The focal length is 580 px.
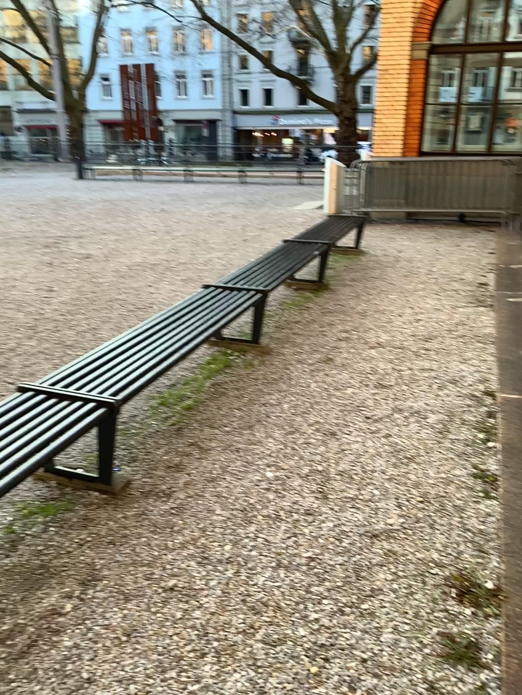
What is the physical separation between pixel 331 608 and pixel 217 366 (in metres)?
2.31

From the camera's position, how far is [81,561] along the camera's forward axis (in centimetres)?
227

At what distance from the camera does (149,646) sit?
1886mm

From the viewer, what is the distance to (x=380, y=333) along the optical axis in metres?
4.78

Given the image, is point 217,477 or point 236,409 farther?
point 236,409

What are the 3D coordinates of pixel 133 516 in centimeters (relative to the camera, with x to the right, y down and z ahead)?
(-56, 78, 255)

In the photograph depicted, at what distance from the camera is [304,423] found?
3.33m

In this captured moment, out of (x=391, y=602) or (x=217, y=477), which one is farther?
(x=217, y=477)

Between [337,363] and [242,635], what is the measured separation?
8.12 ft

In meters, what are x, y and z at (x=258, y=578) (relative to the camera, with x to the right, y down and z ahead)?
(-0.01, 0.90, 2.17)

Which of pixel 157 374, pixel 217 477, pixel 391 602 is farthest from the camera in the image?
pixel 157 374

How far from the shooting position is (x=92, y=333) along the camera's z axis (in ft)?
15.3

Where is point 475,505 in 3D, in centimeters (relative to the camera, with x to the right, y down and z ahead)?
(98, 75, 261)

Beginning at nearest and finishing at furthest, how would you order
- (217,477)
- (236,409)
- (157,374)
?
(217,477) < (236,409) < (157,374)

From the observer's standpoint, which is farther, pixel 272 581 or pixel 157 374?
pixel 157 374

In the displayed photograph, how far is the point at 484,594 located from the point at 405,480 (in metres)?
0.75

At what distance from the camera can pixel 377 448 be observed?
10.1 feet

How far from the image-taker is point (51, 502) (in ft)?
8.68

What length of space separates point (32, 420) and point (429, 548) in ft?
5.66

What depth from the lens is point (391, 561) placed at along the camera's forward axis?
2264 millimetres

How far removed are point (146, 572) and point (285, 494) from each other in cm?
75

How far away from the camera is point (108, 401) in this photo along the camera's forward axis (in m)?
2.67

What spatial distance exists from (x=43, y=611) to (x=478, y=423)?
2.46 metres
